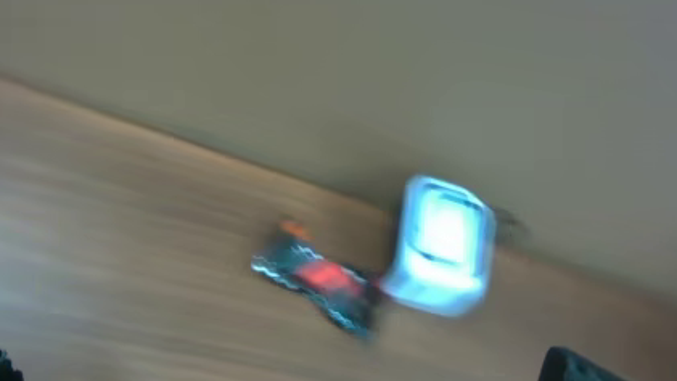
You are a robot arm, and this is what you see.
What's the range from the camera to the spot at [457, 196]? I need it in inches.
approx. 23.9 inches

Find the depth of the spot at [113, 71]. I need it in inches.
approx. 21.7 inches

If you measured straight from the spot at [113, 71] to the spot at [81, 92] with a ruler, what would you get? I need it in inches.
approx. 2.5 inches

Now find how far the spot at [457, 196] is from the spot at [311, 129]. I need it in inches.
approx. 7.1 inches

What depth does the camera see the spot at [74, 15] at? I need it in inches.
approx. 19.5 inches

